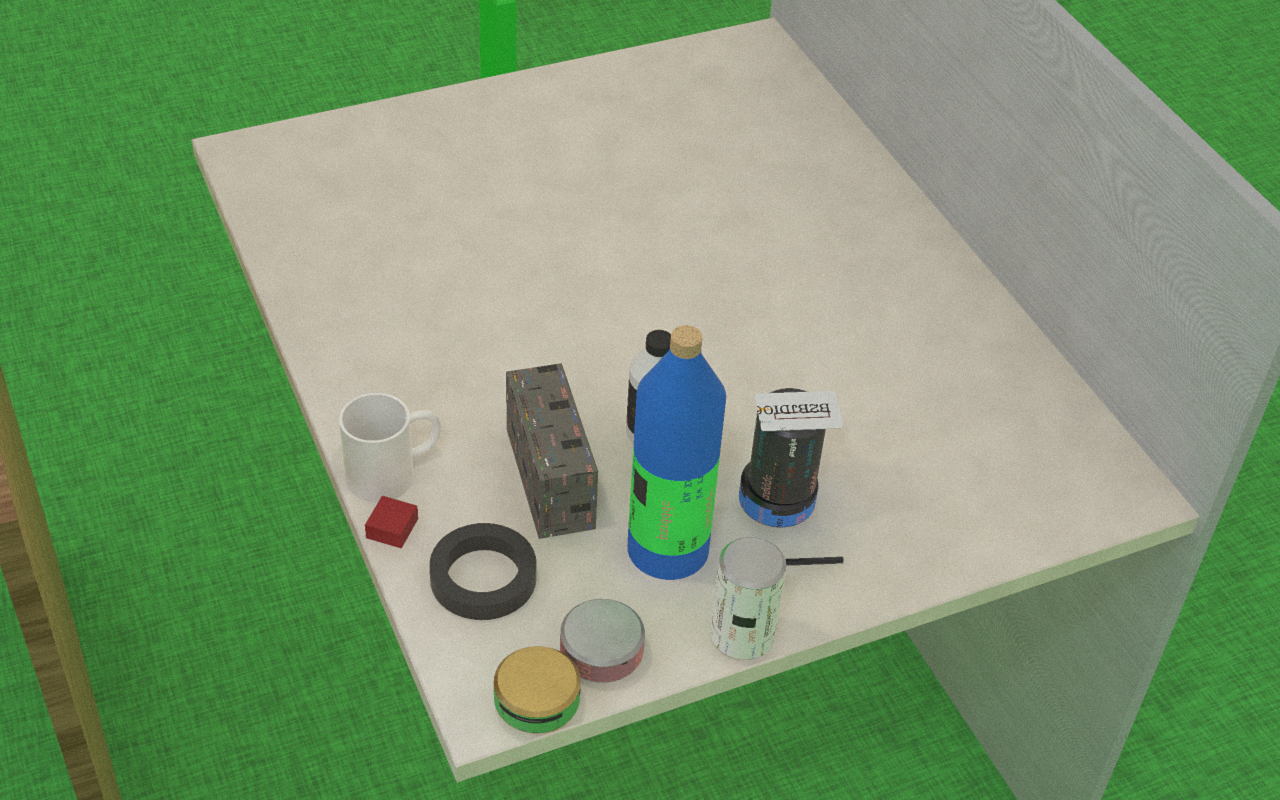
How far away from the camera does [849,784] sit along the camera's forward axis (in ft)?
8.391

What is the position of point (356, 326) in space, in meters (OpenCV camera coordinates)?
(-0.340, -0.088, 2.118)

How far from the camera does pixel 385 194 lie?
2.297 meters

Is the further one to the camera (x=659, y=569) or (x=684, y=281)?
(x=684, y=281)

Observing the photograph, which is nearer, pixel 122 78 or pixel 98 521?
pixel 98 521

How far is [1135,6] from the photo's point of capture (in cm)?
406.9

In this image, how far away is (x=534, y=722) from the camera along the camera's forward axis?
1704mm

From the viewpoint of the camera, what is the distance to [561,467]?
184.4 centimetres

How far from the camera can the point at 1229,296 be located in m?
1.818

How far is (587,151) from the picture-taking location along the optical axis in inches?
93.74

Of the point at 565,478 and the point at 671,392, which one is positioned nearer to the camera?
the point at 671,392

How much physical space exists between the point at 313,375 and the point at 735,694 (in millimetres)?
928

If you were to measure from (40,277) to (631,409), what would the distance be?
1.695m

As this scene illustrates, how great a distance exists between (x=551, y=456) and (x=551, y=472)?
2.3 centimetres

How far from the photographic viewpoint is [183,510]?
9.405 ft

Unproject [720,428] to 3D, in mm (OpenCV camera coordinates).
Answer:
(79, 28, 1738)

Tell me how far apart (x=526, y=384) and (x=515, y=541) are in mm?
179
